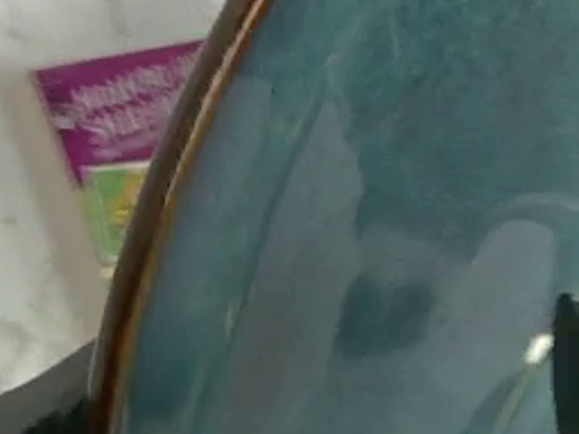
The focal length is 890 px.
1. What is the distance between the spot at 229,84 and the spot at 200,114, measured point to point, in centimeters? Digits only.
0.5
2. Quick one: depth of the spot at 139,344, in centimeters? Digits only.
9.4
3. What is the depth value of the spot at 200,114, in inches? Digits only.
3.6
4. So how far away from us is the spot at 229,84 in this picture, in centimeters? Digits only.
9.4
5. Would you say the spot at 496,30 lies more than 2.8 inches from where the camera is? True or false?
true
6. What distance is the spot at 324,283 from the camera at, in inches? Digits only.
5.0
